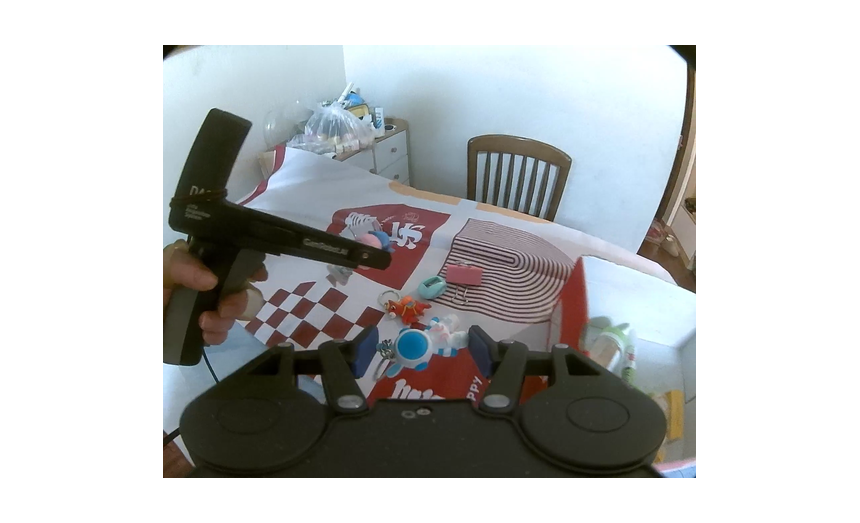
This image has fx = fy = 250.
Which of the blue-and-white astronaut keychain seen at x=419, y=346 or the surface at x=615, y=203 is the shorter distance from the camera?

The blue-and-white astronaut keychain seen at x=419, y=346.

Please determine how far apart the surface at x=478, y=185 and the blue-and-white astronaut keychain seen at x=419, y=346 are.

106.2 cm.

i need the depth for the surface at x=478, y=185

106.5 cm.

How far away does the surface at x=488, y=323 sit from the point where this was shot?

29.5 cm.

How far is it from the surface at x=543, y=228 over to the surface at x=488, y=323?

25.9 cm.

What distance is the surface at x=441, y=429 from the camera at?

4.8 cm.

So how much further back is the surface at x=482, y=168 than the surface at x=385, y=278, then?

64.4 cm.

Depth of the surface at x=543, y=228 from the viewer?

44.1 cm.

